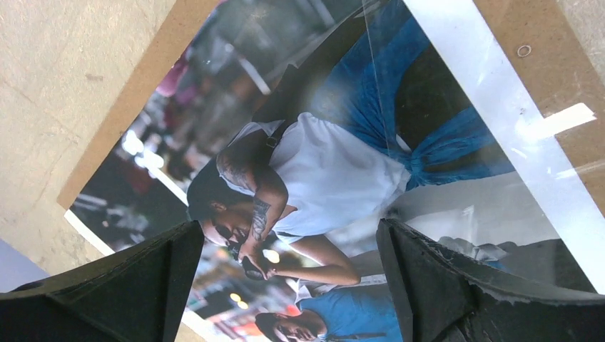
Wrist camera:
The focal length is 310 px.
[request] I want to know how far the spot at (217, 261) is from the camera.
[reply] Approx. 8.4 inches.
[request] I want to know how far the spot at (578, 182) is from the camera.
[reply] Approx. 4.6 inches.
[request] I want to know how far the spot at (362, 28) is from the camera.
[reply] Approx. 4.4 inches.
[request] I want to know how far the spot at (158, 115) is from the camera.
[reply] Approx. 6.4 inches.
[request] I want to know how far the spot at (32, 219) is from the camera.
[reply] Approx. 10.8 inches.
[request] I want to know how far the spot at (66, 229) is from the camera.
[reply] Approx. 10.4 inches.
